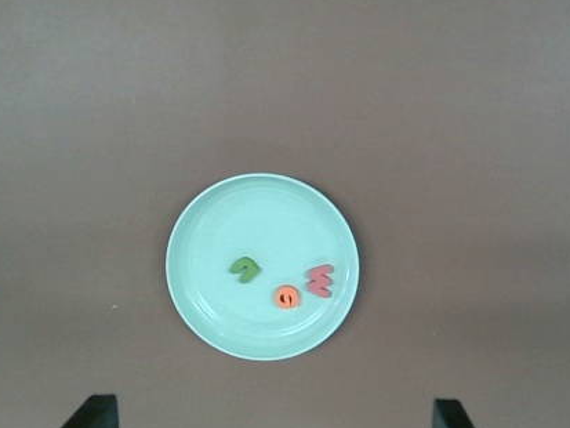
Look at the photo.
(1) What's the depth of the green plate at (243, 214) in this frame?
Solution: about 0.561 m
(2) What's the z-distance of the spot at (486, 314) from the camera?
Solution: about 0.561 m
(3) Depth estimate for the spot at (381, 120), please.
Solution: about 0.537 m
(4) what is distance of the spot at (512, 276) to the camera
Solution: about 0.552 m
